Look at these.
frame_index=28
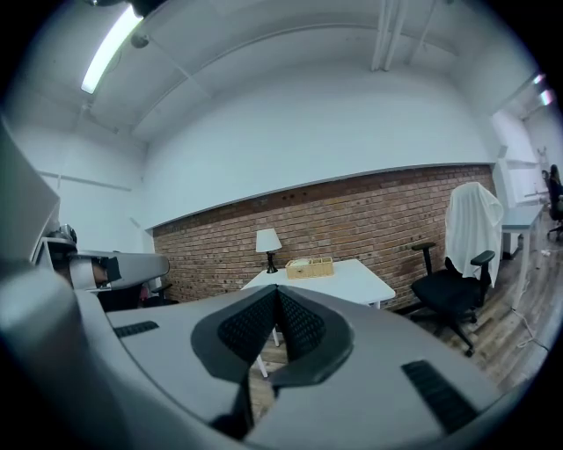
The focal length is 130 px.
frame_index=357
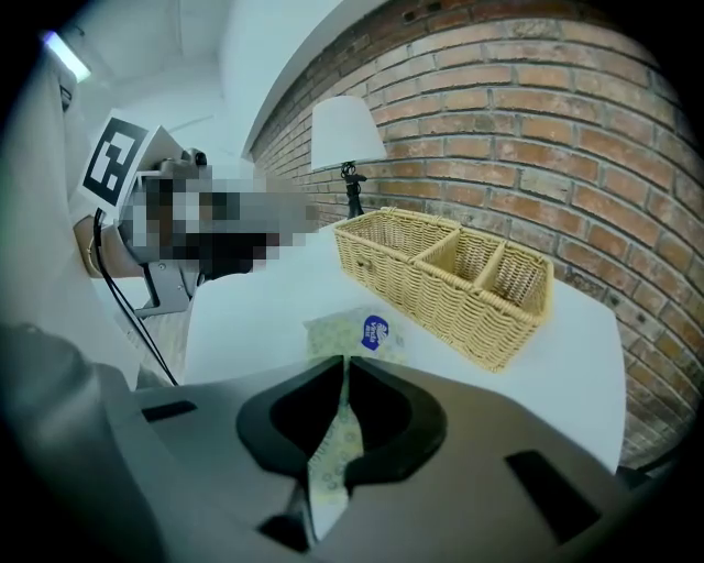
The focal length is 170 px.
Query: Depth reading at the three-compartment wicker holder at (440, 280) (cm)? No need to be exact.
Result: 15
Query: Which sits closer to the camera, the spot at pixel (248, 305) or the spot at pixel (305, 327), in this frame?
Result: spot at pixel (305, 327)
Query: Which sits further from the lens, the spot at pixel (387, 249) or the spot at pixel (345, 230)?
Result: spot at pixel (345, 230)
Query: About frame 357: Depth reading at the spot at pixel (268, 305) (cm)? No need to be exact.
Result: 29
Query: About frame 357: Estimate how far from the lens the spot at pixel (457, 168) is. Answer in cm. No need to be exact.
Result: 33
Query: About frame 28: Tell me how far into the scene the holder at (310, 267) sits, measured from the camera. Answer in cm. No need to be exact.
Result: 81
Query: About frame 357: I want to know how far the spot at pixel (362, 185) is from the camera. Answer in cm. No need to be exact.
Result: 62
